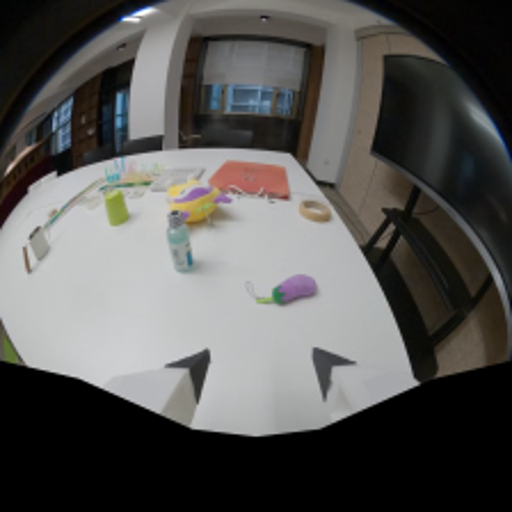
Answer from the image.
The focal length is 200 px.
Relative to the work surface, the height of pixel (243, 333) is 0.0 cm.
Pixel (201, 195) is 7.6 cm above the work surface.
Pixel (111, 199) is 8.2 cm above the work surface.
